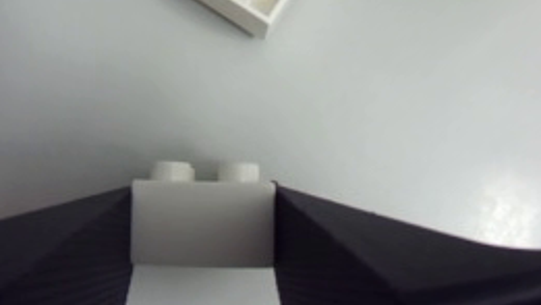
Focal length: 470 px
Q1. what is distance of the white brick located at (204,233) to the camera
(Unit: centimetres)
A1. roughly 10.0cm

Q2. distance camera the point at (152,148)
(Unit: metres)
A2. roughly 0.131m

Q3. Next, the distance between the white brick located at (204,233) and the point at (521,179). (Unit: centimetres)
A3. roughly 10.5cm

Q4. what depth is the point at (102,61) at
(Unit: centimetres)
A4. roughly 13.0cm

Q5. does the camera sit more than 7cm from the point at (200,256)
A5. yes

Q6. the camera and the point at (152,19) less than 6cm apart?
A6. no

